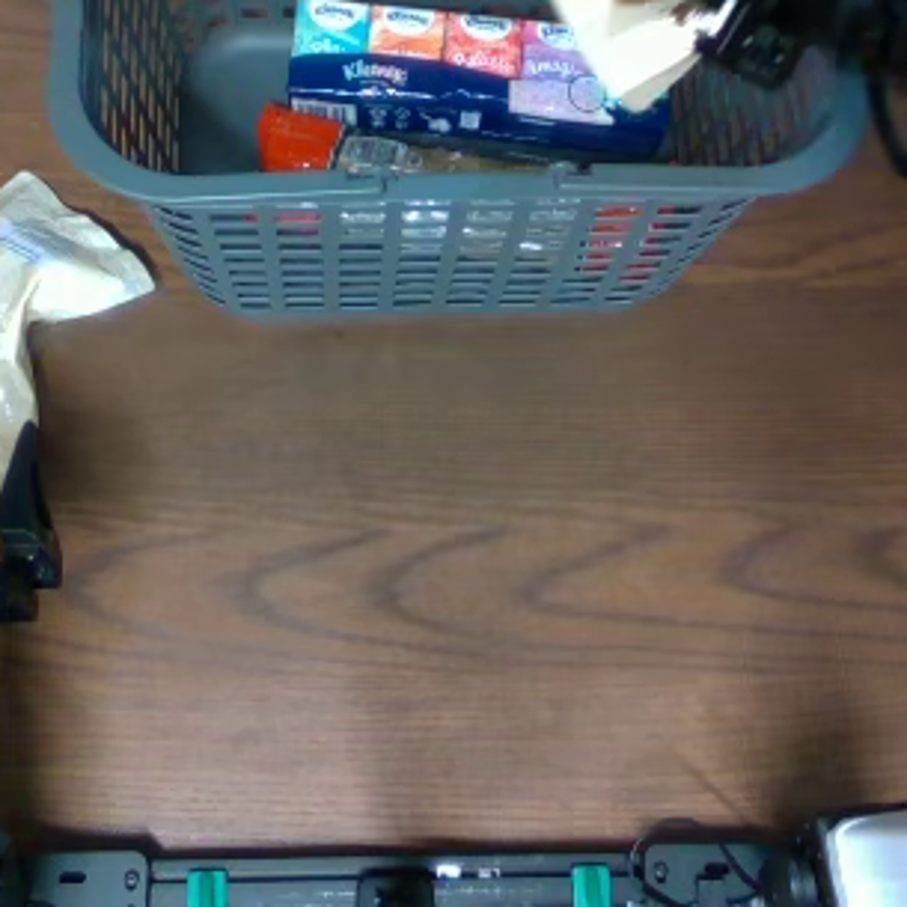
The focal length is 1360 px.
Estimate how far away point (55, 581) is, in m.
0.737
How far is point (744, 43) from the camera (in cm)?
55.6
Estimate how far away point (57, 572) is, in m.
0.728
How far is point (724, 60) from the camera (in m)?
0.553
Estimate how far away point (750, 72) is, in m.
0.573
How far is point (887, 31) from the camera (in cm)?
51.4
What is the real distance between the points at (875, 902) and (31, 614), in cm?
44.5
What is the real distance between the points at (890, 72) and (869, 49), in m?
0.012
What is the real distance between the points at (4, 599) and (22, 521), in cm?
4.3
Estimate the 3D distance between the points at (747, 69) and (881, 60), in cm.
6.0
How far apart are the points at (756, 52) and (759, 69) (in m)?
0.012
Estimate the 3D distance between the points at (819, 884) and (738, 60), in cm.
42.7
